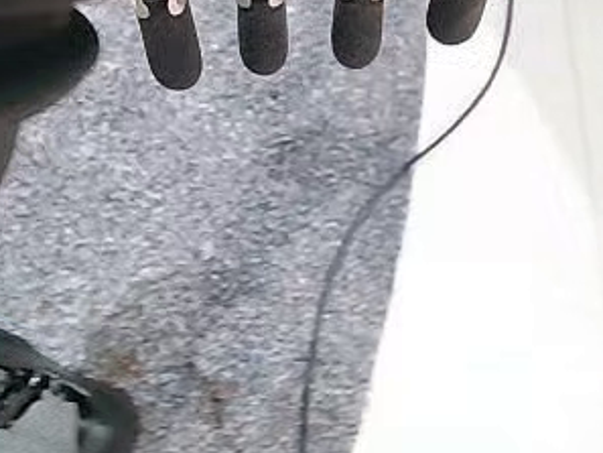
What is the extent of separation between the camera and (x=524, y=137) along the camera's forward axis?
662 mm

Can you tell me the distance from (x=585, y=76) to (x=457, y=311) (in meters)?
0.310

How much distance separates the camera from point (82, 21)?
0.068 m

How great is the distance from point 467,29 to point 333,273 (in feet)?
1.366

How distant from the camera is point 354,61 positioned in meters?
0.184

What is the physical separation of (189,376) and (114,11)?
32.6cm

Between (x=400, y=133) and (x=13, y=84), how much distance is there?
58.9cm

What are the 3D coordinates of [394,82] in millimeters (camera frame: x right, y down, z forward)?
(93, -145, 638)

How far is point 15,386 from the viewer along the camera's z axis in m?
0.432

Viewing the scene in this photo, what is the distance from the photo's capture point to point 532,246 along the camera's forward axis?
2.083 ft

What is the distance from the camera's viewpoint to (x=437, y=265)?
1.988 feet

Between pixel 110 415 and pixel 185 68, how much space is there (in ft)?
1.208

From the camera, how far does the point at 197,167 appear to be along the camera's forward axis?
56.1 cm

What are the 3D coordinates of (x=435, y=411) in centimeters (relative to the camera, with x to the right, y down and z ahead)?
(11.6, 16.0, 57.0)

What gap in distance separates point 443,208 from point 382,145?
0.085 meters

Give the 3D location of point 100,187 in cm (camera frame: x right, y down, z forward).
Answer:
(-16.8, -3.3, 53.3)

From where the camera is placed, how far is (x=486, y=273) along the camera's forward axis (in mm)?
616

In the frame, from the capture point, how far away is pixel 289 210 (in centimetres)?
58.1
